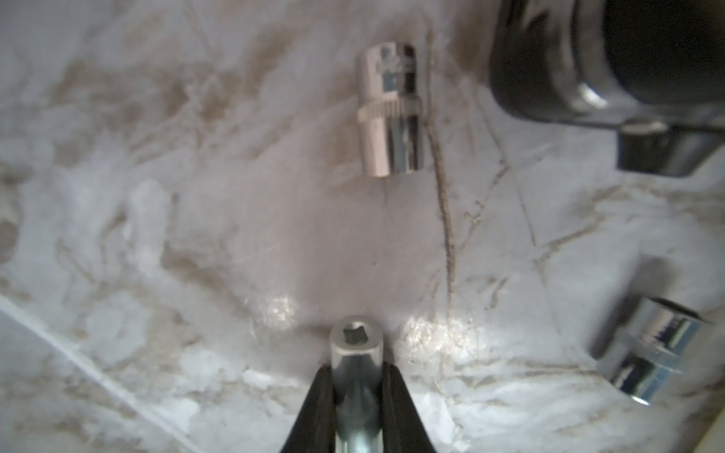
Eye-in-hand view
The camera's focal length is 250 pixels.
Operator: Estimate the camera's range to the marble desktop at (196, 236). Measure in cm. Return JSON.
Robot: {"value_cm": 8.0}
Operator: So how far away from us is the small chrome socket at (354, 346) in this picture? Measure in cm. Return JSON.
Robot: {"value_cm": 7.8}
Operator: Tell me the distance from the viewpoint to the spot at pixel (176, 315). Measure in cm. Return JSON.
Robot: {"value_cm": 8.9}
